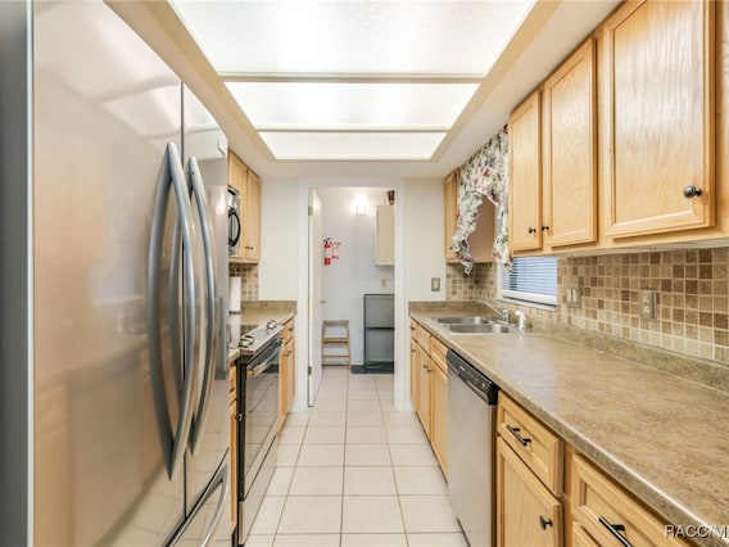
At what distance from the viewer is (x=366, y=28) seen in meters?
1.33

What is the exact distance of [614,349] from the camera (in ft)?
5.20

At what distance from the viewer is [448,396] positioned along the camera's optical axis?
191 centimetres

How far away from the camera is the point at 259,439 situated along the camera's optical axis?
1863mm

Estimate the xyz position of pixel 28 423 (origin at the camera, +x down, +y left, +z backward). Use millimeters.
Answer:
(207, 464, -474)

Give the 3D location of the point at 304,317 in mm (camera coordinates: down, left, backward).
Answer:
(415, 566, -3333)

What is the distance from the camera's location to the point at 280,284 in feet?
10.9

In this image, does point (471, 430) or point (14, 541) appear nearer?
point (14, 541)

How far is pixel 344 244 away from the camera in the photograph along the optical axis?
15.8 ft

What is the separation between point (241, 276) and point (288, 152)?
4.33ft

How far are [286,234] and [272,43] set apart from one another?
2.06m

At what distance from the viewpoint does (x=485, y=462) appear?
1.40 meters

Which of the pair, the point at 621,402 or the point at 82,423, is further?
the point at 621,402

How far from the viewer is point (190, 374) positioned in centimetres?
77

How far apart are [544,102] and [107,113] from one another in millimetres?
1675

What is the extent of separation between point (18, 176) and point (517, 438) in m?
1.37

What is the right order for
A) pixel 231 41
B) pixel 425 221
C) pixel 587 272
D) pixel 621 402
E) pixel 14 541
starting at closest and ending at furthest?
pixel 14 541, pixel 621 402, pixel 231 41, pixel 587 272, pixel 425 221

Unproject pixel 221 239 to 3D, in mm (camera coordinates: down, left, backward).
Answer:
(-112, 474, -1161)

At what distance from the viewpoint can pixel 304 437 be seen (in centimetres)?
274

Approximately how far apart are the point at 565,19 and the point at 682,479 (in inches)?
53.8

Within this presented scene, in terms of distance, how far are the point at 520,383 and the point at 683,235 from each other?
607mm

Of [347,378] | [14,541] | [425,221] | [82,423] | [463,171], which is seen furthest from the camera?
[347,378]

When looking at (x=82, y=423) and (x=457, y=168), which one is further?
(x=457, y=168)
